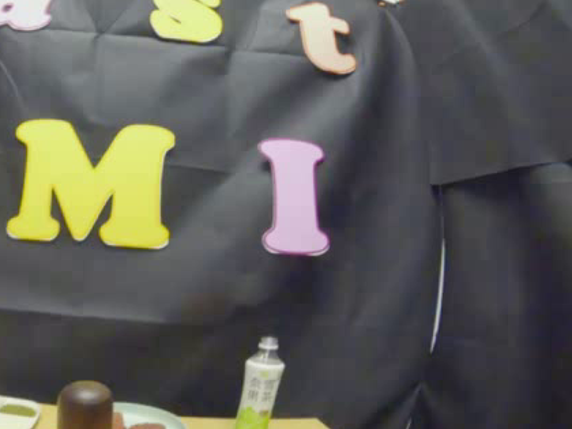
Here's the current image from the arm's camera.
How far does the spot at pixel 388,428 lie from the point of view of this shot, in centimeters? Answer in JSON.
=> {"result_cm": 102.1}
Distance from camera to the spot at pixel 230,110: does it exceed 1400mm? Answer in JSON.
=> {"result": false}
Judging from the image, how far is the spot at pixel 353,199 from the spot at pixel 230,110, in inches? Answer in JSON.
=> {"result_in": 14.9}
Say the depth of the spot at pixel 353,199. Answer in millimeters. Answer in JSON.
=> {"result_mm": 1099}
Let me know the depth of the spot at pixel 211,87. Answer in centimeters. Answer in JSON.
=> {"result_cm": 102.3}
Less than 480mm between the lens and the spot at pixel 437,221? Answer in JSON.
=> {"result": false}
